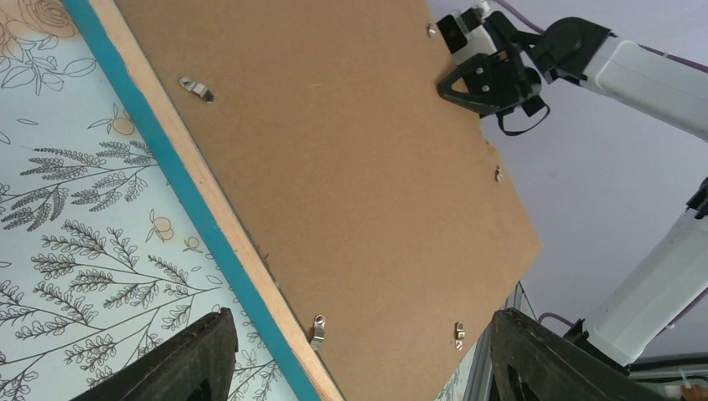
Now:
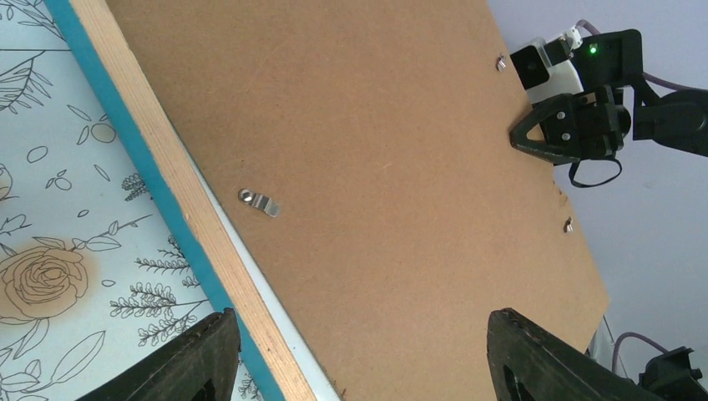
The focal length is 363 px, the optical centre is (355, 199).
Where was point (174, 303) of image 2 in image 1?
[0, 363]
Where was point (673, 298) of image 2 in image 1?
[581, 275]
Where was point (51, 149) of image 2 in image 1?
out of view
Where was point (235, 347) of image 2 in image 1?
on the gripper
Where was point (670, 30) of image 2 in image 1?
hidden
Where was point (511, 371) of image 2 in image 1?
on the gripper
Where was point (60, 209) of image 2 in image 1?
out of view
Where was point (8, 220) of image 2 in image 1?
out of view
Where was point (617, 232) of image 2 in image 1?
[531, 220]
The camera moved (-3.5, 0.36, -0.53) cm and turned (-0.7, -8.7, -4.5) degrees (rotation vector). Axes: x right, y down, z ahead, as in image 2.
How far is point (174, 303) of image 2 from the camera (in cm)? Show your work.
Match in image 1: (0, 363)
Lens distortion: small
Corrected for the turn = (0, 363) rotated by (0.7, 8.7, 4.5) degrees = (86, 315)
Shift in x = 86 - 174 = -88 px
Pixels from centre = 86 - 355 = -269 px
Depth = (focal length * move right - pixels from centre * move ahead) / shift = (363 * (-3.5) - (-269) * (-0.53)) / (-88) = (-1270.5 - 142.57) / (-88) = -1413.07 / (-88) = 16.1 cm
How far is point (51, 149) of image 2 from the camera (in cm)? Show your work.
Match in image 1: out of view, so can't triangulate
Estimated depth ~ 14.2 cm
